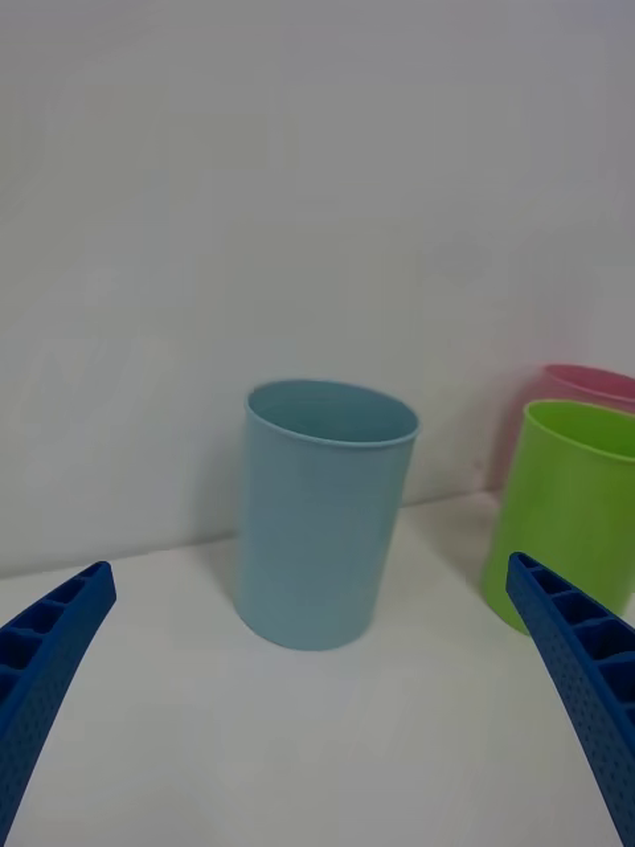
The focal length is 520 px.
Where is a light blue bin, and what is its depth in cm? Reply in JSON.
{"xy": [323, 486], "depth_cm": 42.5}
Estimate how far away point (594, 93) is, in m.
0.639
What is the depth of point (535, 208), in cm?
66.6
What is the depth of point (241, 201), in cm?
49.7
